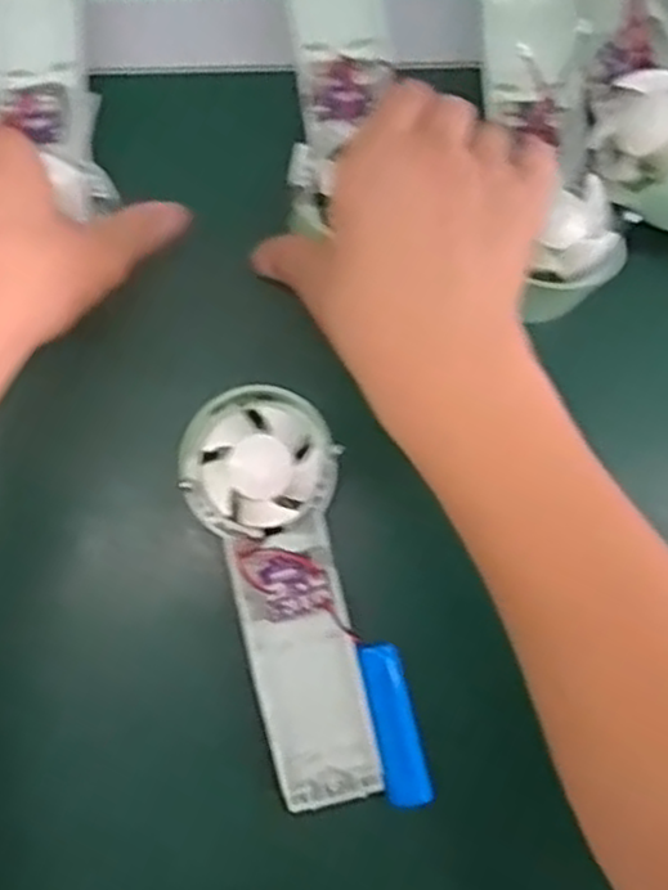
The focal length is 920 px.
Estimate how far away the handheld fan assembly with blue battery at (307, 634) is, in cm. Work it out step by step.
Edge pixels: (236, 387), (356, 800)
True size ≈ 17.9 cm
Size in pixels = sqrt((356 - 236)^2 + (800 - 387)^2) = 430 px
Distance from the camera = focal length * true size / size in pixels = 920 * 17.9 / 430 = 38.3 cm
